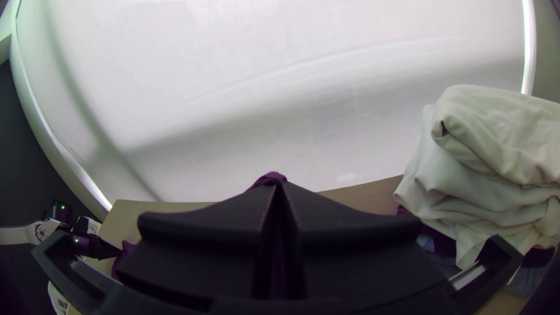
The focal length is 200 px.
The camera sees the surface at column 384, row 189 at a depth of 29.7 centimetres.
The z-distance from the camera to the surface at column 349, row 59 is 30.2 centimetres.
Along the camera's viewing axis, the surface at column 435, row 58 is 27.3 centimetres out.
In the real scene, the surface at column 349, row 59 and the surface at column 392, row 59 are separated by 8.0 centimetres, point to point.
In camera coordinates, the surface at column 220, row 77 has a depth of 34.1 centimetres.
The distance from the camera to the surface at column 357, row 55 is 29.7 centimetres.
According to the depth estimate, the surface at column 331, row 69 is 31.6 centimetres from the camera.
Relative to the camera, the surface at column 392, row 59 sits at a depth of 29.1 centimetres.
